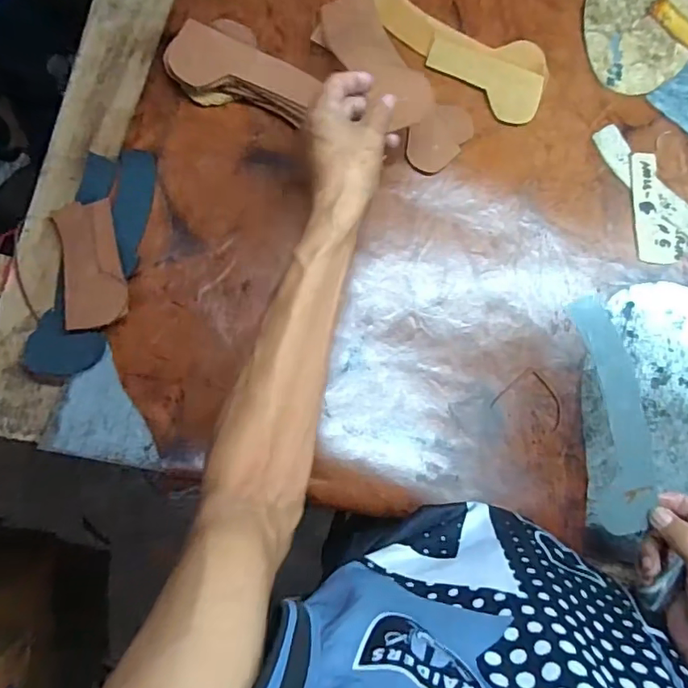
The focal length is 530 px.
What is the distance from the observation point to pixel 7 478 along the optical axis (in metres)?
1.418

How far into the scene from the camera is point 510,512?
1.519 ft

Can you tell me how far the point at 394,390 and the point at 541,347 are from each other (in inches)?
6.26

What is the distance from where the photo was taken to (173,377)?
506mm

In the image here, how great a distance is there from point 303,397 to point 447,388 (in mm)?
176

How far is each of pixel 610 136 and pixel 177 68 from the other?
0.448 m

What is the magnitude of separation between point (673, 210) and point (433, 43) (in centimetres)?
31.5

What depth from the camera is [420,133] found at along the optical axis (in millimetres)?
528

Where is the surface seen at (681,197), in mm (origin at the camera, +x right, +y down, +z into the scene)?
(372, -162, 536)

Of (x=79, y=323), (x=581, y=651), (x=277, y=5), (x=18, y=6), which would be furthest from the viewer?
(x=18, y=6)

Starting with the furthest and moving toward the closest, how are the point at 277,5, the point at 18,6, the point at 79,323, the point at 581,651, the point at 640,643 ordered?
the point at 18,6 → the point at 277,5 → the point at 79,323 → the point at 640,643 → the point at 581,651

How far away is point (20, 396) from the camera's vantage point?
519 mm

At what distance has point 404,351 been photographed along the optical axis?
1.694 feet

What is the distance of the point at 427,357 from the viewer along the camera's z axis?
51.5cm

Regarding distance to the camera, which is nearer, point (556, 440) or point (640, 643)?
point (640, 643)

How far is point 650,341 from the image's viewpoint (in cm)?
51.6

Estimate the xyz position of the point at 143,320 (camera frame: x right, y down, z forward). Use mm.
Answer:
(-182, -23, 512)

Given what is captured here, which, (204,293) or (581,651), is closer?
(581,651)

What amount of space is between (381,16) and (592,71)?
0.241 metres

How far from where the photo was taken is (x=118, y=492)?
1.409m

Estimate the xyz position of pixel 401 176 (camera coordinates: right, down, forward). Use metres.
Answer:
(0.061, -0.174, 0.534)

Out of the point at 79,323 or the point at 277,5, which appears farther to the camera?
the point at 277,5

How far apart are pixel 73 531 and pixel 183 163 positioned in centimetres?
118.2
